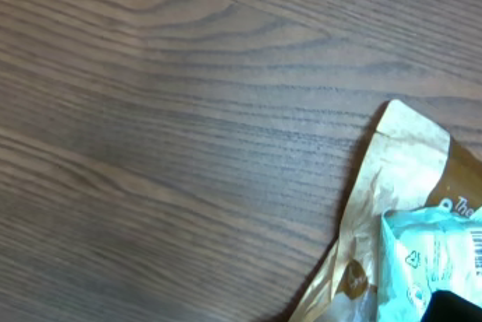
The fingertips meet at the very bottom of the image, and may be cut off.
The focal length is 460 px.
Please estimate how far the teal packet near 442,251 lies ahead of the gripper tips along its pointing axis. Measure in metres.
about 0.12 meters
lateral offset of the teal packet near 442,251 from the gripper fingers in metres?
right: 0.13 meters
